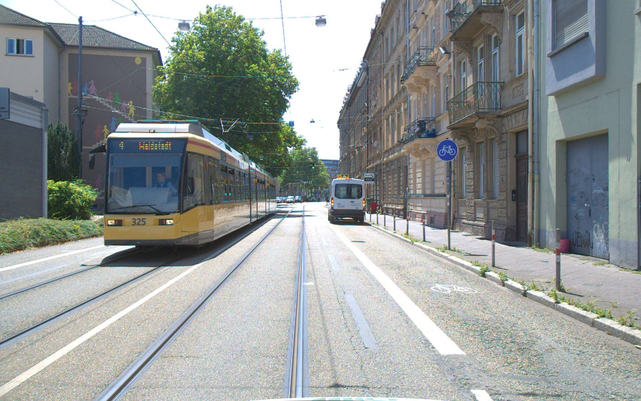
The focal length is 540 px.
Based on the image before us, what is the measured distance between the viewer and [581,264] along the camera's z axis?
11731mm

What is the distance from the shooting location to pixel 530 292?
8.91m

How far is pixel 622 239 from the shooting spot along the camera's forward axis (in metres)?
11.3

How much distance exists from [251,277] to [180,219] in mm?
3508

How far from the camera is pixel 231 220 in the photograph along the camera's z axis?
18362 mm

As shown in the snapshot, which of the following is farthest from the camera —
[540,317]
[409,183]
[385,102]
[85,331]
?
[385,102]

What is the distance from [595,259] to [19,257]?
14.3 metres

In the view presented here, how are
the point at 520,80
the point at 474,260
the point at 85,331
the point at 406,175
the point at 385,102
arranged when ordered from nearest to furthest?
the point at 85,331, the point at 474,260, the point at 520,80, the point at 406,175, the point at 385,102

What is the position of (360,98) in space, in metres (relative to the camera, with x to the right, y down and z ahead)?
(4.09, -11.06, 63.11)

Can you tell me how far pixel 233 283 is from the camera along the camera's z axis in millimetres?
9807

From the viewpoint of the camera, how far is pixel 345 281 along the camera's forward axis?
975 cm

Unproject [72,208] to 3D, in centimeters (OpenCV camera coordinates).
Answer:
(-1389, 60, 2963)

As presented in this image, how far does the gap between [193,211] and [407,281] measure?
6143 mm

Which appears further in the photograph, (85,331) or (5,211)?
(5,211)

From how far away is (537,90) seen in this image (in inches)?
595

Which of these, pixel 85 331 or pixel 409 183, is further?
pixel 409 183

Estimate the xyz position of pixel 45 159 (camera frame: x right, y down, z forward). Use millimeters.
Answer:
(-14411, -1871, 27733)

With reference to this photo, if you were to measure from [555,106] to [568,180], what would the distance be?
189cm

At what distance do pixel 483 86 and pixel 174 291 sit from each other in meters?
14.8

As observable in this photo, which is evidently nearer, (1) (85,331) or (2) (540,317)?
(1) (85,331)

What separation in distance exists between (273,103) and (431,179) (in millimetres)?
26700

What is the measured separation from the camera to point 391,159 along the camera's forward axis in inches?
1586

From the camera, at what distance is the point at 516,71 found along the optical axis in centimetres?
1721
